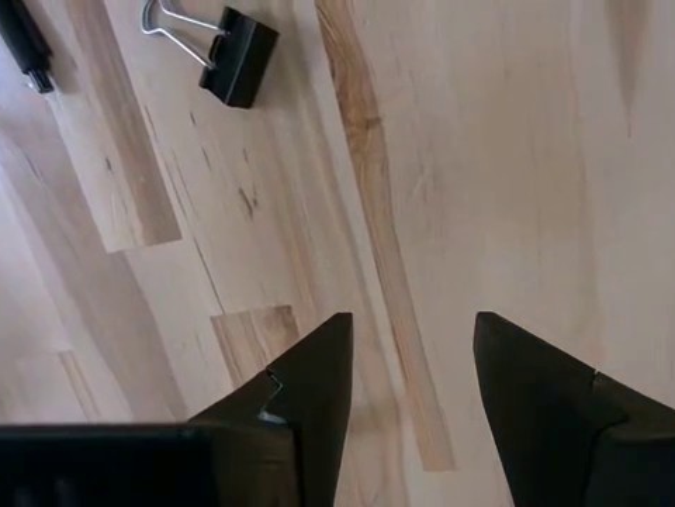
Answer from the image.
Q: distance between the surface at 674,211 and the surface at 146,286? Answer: approximately 23.6 cm
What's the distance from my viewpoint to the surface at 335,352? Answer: approximately 8.1 cm
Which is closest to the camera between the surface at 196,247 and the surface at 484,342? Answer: the surface at 484,342
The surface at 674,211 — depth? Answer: approximately 16.0 cm
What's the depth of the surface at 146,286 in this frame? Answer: approximately 23.6 cm
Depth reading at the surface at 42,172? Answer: approximately 23.2 cm
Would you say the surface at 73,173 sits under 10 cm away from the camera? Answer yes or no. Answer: no
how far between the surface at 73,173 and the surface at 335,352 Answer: approximately 19.9 cm
